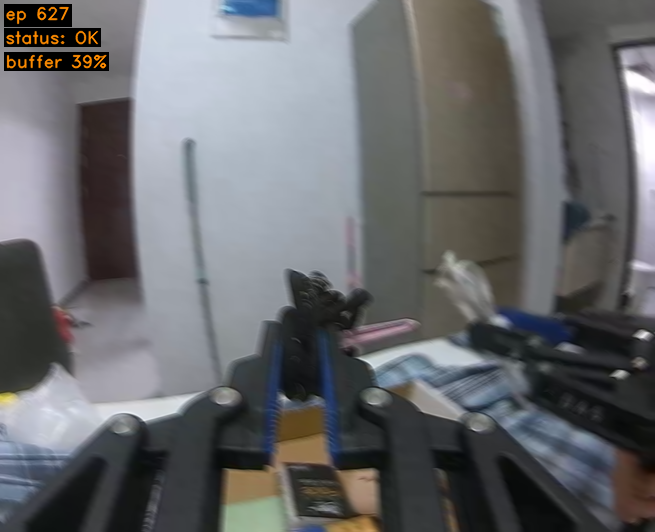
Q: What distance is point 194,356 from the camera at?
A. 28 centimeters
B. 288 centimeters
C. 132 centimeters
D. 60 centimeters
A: C
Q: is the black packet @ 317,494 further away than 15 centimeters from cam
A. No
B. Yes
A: B
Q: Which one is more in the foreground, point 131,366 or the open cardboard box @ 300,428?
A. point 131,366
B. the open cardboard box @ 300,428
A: B
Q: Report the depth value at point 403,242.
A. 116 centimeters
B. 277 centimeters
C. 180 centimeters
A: A
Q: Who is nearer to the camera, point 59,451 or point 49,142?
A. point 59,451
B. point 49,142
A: A
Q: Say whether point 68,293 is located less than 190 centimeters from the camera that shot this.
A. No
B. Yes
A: A
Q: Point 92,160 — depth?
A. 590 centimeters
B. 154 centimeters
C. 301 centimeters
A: C
